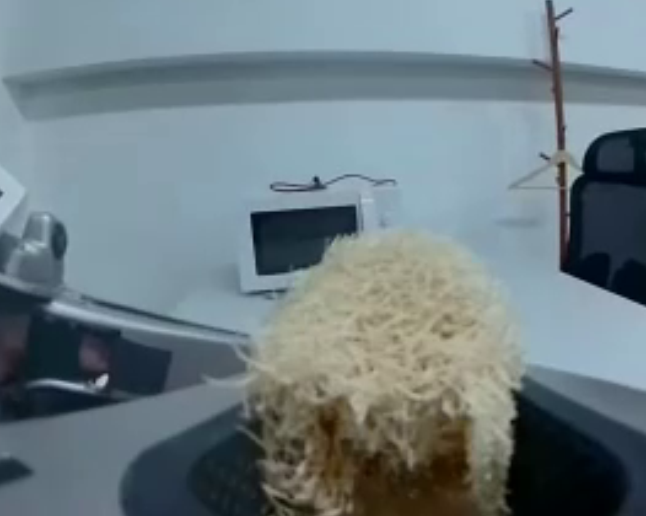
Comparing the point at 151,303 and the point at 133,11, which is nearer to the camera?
the point at 133,11

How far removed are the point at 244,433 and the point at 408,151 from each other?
4.642 ft

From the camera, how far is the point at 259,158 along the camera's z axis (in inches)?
53.78

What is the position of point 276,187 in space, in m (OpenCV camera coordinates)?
(-0.133, -0.192, 1.036)

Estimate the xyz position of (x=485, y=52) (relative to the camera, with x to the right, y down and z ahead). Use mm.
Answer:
(605, -780, 1182)

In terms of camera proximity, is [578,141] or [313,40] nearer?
[313,40]

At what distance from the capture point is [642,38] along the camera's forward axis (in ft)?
3.82

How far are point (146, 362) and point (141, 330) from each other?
13 mm

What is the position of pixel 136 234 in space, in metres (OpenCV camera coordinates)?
(-0.717, -0.071, 1.409)

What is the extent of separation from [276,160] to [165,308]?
28.14 inches

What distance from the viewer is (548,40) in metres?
1.17

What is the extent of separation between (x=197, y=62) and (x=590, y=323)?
4.682 ft

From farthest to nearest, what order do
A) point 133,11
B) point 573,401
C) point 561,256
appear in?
1. point 561,256
2. point 133,11
3. point 573,401

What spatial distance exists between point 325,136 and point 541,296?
0.96 metres

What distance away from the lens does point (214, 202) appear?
4.573 feet

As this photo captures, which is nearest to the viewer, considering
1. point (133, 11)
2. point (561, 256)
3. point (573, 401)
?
point (573, 401)

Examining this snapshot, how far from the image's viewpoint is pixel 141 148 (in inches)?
52.82

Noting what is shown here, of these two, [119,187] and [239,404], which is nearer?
[239,404]

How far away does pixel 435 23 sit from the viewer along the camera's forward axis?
1.15 meters

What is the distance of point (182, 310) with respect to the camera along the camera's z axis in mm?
917

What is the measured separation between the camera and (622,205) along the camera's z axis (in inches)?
35.19

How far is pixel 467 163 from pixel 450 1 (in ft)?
2.17

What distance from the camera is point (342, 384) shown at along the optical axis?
8.0 centimetres
